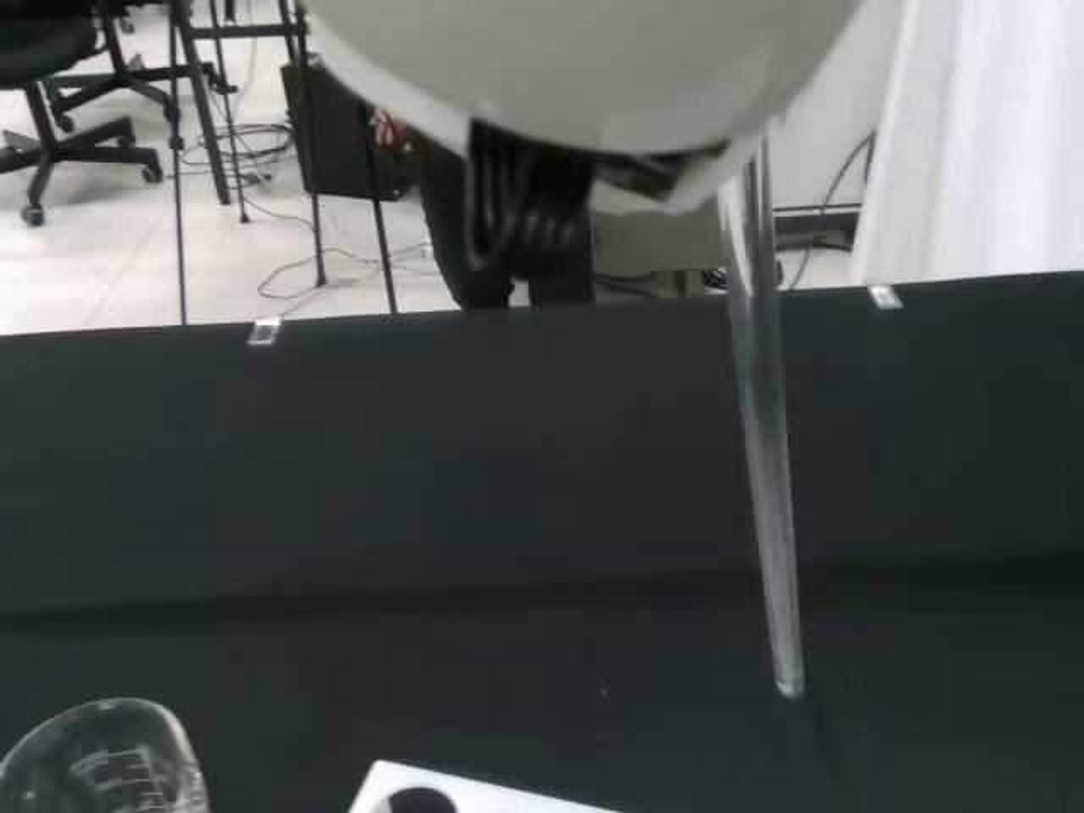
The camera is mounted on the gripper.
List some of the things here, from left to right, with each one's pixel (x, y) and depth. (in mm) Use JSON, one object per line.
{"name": "black office chair", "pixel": [38, 41], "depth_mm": 2647}
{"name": "glass beaker", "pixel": [105, 756], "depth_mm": 401}
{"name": "black speaker box", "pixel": [332, 163], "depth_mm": 2881}
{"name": "white curtain", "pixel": [978, 170], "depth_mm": 1516}

